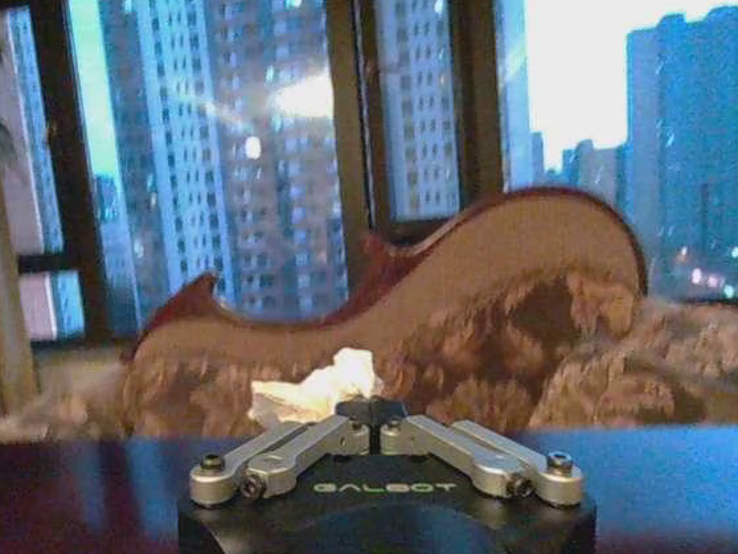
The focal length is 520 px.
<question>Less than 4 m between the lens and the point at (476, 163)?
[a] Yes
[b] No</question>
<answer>[a] Yes</answer>
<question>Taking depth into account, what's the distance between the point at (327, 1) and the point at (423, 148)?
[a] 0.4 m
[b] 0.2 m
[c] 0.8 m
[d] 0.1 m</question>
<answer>[c] 0.8 m</answer>
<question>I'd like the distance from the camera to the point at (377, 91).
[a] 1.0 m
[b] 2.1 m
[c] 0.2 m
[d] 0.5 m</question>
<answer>[b] 2.1 m</answer>
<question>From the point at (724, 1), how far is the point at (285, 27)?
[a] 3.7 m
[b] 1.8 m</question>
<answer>[b] 1.8 m</answer>
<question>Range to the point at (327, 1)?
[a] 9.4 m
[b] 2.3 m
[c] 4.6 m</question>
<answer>[b] 2.3 m</answer>
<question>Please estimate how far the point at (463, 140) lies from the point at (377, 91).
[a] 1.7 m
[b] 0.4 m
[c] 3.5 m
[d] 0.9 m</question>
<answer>[b] 0.4 m</answer>
